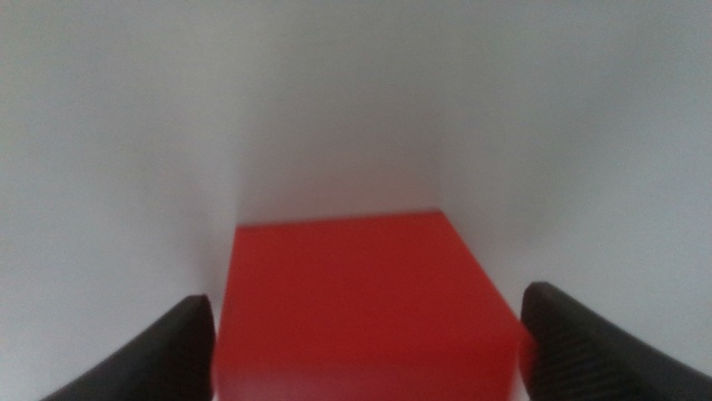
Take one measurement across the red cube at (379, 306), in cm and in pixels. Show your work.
Physical span: about 5.8 cm
Endpoints: (224, 306), (506, 306)
Span in pixels = 506 - 224 = 282 px
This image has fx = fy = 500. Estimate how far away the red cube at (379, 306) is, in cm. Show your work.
Distance from the camera = focal length * physical span / span in pixels = 500 * 5.8 / 282 = 10.3 cm
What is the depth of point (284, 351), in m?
0.089
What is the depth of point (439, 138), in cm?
12.8
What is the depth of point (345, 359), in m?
0.089
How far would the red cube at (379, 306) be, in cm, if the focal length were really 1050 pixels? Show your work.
Distance from the camera = focal length * physical span / span in pixels = 1050 * 5.8 / 282 = 21.6 cm
